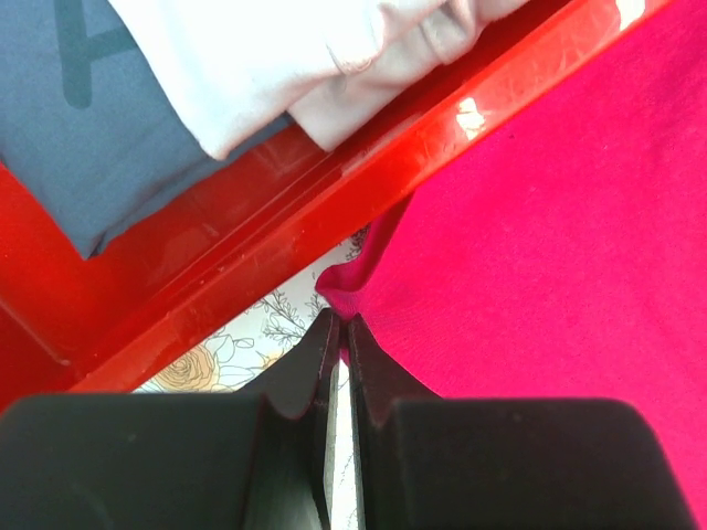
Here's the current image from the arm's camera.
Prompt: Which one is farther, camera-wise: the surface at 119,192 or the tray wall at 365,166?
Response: surface at 119,192

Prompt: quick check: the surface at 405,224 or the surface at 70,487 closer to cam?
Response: surface at 70,487

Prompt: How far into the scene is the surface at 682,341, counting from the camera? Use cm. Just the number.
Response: 20.4

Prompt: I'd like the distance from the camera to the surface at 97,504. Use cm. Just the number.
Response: 2.9

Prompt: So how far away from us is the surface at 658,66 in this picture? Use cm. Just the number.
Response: 17.2

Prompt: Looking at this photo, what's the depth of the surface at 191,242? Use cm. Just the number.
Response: 20.4

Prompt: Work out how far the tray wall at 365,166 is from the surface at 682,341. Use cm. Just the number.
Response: 19.1

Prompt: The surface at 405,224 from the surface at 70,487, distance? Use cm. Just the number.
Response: 17.2

